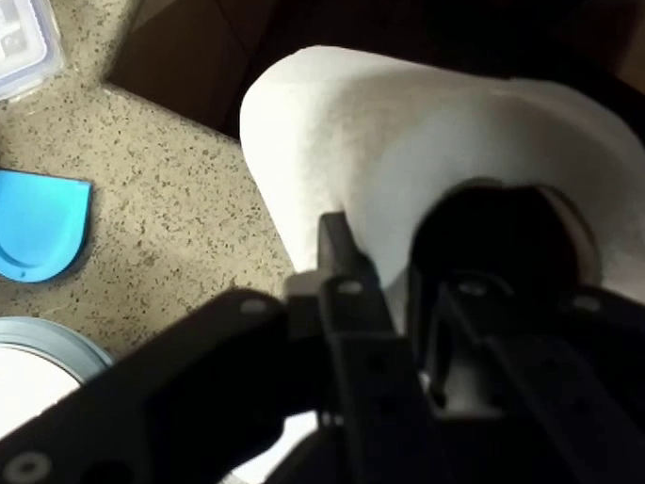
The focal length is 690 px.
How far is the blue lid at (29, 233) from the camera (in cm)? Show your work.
Physical size ≈ 10.3 cm
Edge pixels: (23, 282), (38, 174)
Size in the image = √((38 − 23)² + (282 − 174)²) = 109 px
Depth = focal length × physical size / size in the image = 690 × 10.3 / 109 = 65.2 cm
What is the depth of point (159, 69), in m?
0.885
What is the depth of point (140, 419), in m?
0.092
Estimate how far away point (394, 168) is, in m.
0.164
